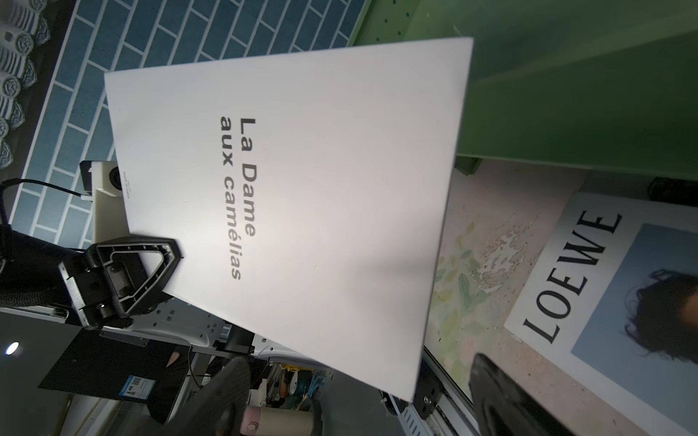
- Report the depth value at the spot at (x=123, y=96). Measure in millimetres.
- approximately 185 mm
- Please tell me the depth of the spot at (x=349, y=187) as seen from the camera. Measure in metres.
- approximately 0.128 m
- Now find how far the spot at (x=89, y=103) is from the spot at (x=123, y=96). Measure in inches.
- approximately 19.9 in
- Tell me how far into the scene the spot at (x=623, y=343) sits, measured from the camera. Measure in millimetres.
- approximately 218 mm
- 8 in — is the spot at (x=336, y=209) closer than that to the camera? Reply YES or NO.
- YES
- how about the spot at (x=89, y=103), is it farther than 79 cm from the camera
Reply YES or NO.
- NO
